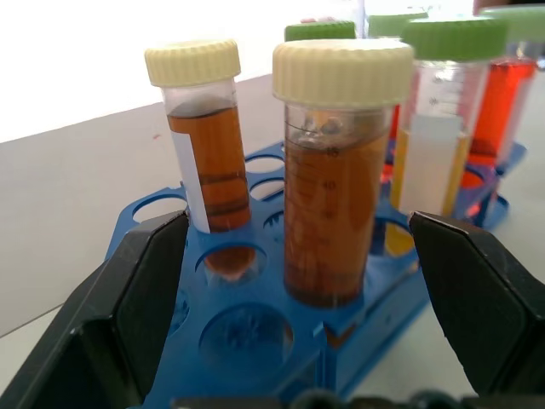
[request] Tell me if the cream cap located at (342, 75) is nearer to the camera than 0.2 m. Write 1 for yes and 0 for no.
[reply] 1
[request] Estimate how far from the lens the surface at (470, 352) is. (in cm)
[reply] Maybe 7 cm.
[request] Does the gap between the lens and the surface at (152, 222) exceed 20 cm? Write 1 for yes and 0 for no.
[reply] 0
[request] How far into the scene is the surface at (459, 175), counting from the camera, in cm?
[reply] Looks like 15 cm.
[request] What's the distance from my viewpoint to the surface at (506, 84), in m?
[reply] The camera is 0.17 m from the surface at (506, 84).
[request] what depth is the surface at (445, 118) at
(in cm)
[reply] That's 13 cm.
